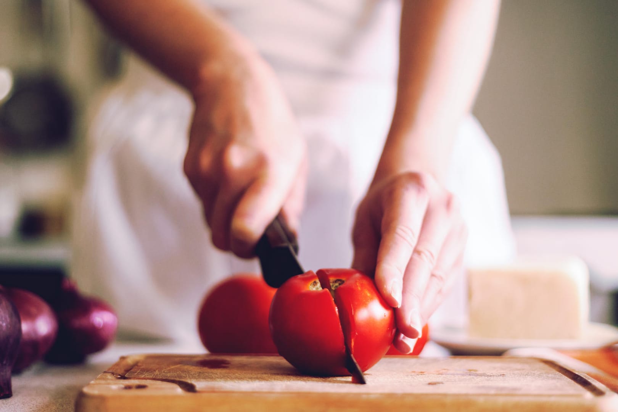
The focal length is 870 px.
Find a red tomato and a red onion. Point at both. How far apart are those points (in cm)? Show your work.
Red tomato: at (331, 321), depth ≈ 50.5 cm
Red onion: at (32, 327), depth ≈ 56.0 cm
Offset in the image plane ≈ 19.1 cm
Depth offset = 56.0 - 50.5 = 5.5 cm
Distance = √(offset in the image plane² + depth offset²) = √(19.1² + 5.5²) = 19.9 cm
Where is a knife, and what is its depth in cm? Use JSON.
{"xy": [288, 267], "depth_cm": 58.5}
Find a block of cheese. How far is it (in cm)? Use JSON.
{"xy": [530, 300], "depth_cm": 77.6}
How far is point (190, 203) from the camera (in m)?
0.874
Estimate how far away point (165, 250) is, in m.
0.886
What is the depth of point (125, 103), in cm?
93.9
